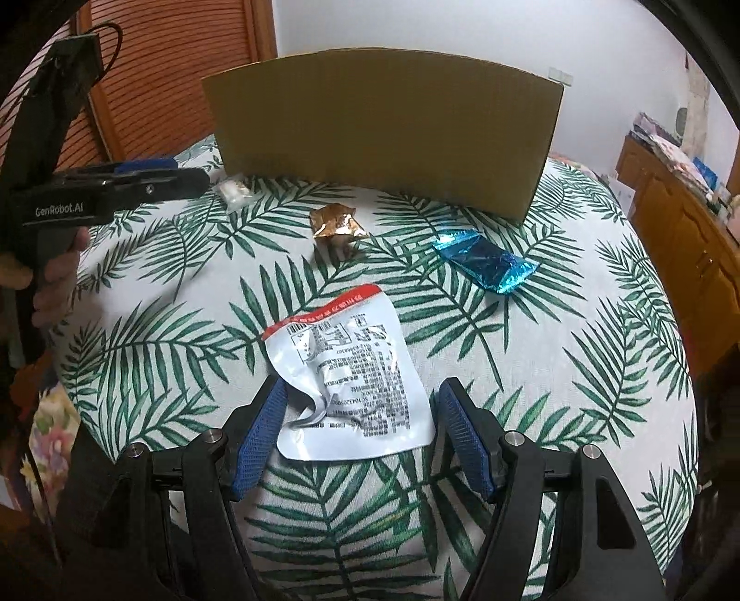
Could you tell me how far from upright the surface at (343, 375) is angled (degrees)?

78

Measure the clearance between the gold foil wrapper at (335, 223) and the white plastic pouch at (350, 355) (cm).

3.7

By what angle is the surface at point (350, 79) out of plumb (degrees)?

3

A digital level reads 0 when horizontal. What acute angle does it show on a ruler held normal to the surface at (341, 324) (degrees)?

73

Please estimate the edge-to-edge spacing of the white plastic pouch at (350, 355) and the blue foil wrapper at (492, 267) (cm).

5.8

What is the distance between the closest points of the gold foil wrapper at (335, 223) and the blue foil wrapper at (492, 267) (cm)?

4.4

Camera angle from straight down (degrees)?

39

